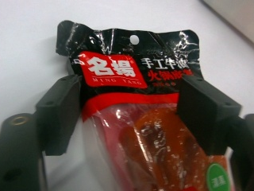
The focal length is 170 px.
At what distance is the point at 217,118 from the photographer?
6.8cm

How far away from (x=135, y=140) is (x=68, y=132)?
3.4 cm

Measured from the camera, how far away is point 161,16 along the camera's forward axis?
186mm

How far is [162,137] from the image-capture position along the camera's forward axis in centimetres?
9.5

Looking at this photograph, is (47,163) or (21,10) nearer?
(47,163)

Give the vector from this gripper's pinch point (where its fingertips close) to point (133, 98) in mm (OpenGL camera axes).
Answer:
(5, -6, 4)

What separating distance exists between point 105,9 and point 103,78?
0.296ft

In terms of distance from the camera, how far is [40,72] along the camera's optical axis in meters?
0.109

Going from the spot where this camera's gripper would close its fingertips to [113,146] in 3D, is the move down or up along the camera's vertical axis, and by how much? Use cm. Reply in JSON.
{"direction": "down", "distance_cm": 3.1}

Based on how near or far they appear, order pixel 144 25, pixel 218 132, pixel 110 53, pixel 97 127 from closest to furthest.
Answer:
pixel 218 132
pixel 97 127
pixel 110 53
pixel 144 25

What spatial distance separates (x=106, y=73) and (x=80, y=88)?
2.4 cm

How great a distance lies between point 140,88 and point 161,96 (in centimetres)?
1.5

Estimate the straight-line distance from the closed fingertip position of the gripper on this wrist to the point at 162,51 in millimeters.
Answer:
54

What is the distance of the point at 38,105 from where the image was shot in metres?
0.065

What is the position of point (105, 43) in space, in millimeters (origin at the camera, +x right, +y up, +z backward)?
(-16, 37, -121)

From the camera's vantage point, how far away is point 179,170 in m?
0.086

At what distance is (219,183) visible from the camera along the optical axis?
9.0cm

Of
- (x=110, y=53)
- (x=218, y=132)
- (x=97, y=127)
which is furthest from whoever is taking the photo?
(x=110, y=53)

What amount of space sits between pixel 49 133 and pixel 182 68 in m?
0.110

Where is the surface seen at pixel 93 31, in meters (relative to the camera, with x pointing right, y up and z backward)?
(-0.023, 0.044, -0.119)

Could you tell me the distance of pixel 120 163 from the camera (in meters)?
0.087

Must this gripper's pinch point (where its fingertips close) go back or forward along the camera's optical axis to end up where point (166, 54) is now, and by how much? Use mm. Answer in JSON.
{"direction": "forward", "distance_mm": 34}

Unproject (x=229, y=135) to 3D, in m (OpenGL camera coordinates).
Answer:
(0.041, -0.016, -0.070)

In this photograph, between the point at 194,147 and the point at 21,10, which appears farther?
the point at 21,10

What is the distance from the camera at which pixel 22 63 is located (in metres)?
0.108

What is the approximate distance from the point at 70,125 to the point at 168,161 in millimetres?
51

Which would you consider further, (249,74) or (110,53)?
(249,74)
